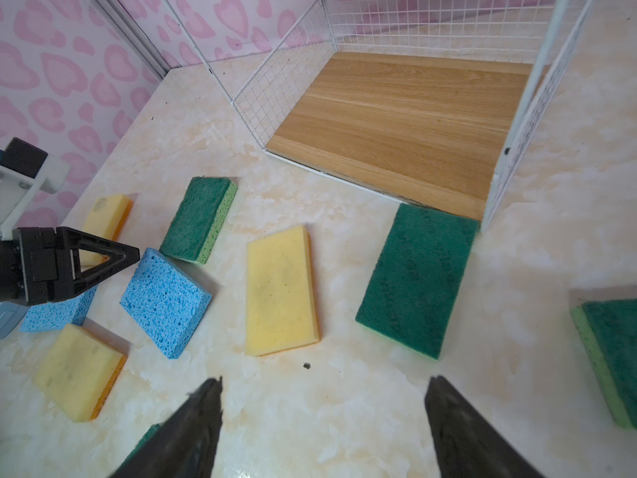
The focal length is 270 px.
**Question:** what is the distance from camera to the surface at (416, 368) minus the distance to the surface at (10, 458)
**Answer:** -11.1 cm.

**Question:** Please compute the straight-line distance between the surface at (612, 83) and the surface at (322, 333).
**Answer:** 36.1 cm.

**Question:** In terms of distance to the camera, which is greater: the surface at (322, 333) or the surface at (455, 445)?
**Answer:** The surface at (322, 333).

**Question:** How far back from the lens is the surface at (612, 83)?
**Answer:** 25.5 cm.

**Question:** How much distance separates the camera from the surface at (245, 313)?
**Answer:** 29.4 cm.

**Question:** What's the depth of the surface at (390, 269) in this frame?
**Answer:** 23.5 cm.

